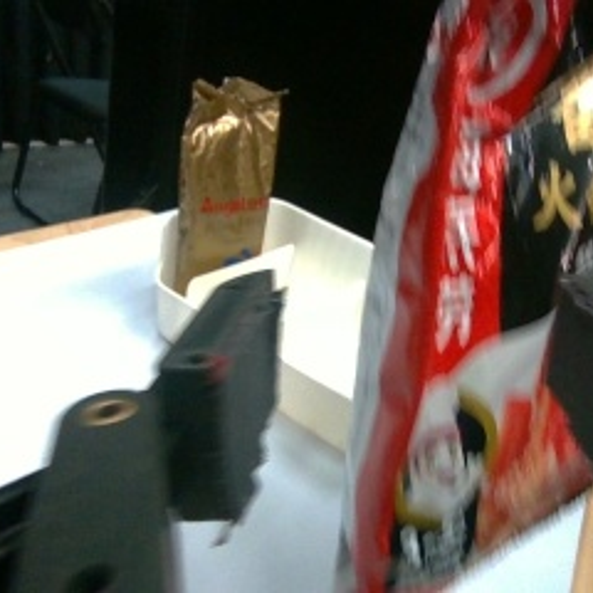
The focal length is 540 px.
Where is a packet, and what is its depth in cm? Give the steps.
Pixel: (228, 144)
Endpoints: (216, 269), (236, 77)
Span in pixels = sqrt((236 - 216)**2 + (269 - 77)**2) = 193 px
Actual span ~ 14.6 cm
Depth = focal length * actual span / span in pixels = 540 * 14.6 / 193 = 40.8 cm
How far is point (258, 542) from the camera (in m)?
0.289
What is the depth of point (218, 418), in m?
0.074
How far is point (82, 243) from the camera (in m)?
0.502
